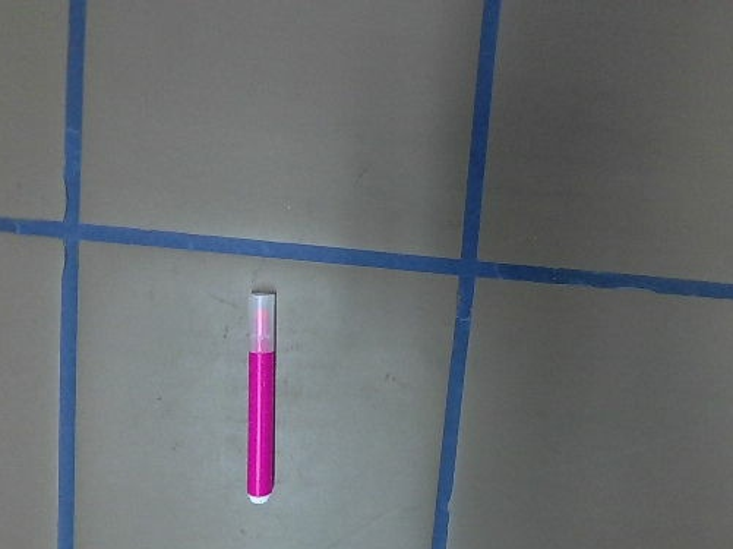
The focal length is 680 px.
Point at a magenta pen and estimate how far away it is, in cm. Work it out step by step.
Pixel: (261, 447)
Opposite edges: (261, 292), (261, 502)
Span in pixels = 502 - 292 = 210 px
Real span: about 13.0 cm
Distance from the camera = focal length * real span / span in pixels = 680 * 13.0 / 210 = 42.1 cm
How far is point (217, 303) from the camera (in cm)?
40.3
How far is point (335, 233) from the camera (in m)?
0.40
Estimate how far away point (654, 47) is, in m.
0.39
